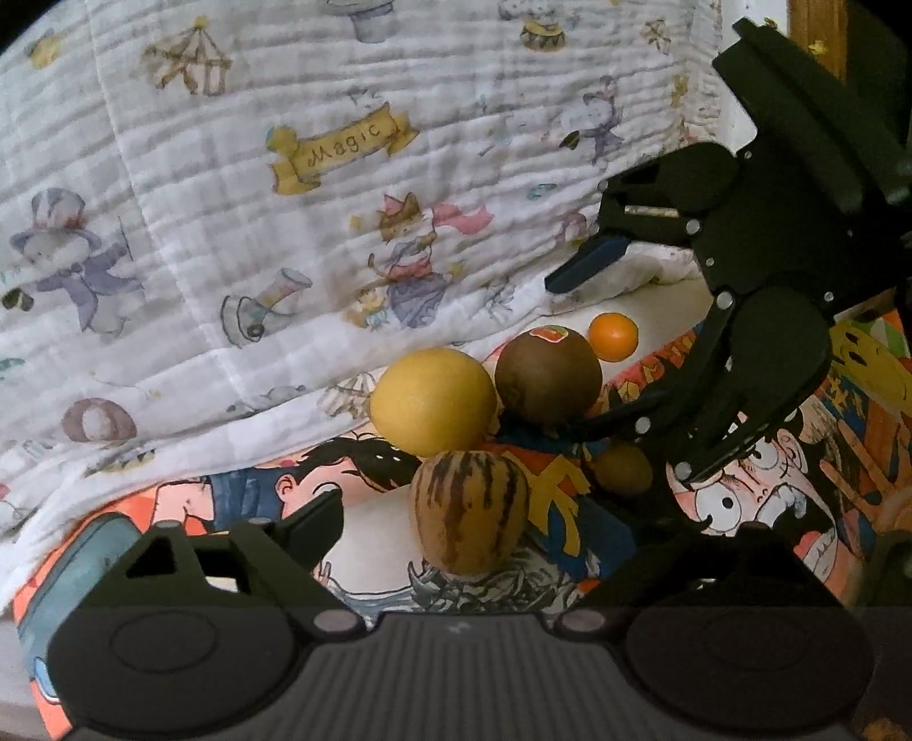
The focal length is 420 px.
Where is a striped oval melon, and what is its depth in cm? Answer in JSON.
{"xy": [470, 497], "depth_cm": 14.6}
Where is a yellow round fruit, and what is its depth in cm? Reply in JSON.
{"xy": [435, 399], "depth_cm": 19.6}
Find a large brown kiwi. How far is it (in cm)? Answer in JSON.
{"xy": [549, 371], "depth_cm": 21.2}
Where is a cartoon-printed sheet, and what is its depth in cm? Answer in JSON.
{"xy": [815, 479], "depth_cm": 19.3}
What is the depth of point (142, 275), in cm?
13.2
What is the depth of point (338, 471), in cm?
21.1
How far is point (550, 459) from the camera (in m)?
0.218
